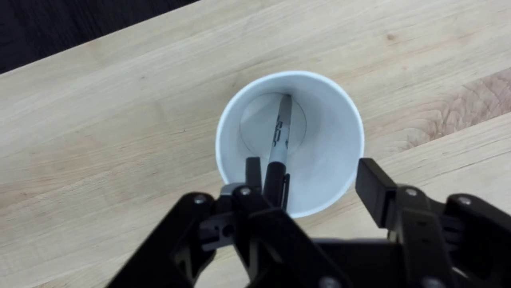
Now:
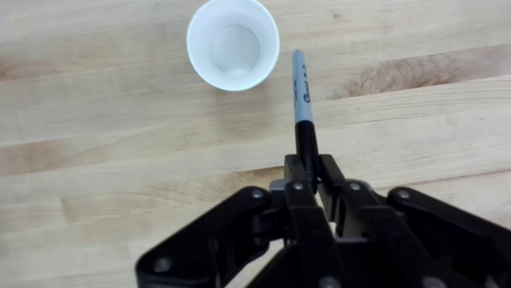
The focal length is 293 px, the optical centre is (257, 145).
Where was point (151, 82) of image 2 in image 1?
[156, 180]
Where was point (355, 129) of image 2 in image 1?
[446, 180]
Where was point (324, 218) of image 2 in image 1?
on the gripper
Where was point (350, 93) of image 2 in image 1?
[431, 136]
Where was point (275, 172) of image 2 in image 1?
hidden
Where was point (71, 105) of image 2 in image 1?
[56, 234]
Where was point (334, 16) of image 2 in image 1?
[388, 38]
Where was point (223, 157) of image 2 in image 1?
hidden
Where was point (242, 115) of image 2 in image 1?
hidden
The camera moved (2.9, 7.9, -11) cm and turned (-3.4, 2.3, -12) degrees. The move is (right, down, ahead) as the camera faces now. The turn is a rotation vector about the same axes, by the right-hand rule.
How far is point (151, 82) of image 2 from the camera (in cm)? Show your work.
Match in image 1: (156, 180)
Lens distortion: small
Without the rotation = (156, 180) rotated by (3.4, -2.3, 12) degrees = (140, 140)
Disparity in y = 140 - 82 = 58 px
Pixels from centre = 140 - 145 = -5 px
Depth = (focal length * move down - pixels from centre * move ahead) / disparity = (293 * 7.9 - (-5) * (-11)) / 58 = (2314.7 - 55) / 58 = 2259.7 / 58 = 39.0 cm
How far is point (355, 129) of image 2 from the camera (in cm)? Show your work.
Match in image 1: (446, 180)
Lens distortion: small
Without the rotation = (446, 180) rotated by (3.4, -2.3, 12) degrees = (419, 198)
Disparity in y = 198 - 129 = 69 px
Pixels from centre = 198 - 145 = 53 px
Depth = (focal length * move down - pixels from centre * move ahead) / disparity = (293 * 7.9 - 53 * (-11)) / 69 = (2314.7 - (-583)) / 69 = 2897.7 / 69 = 42.0 cm
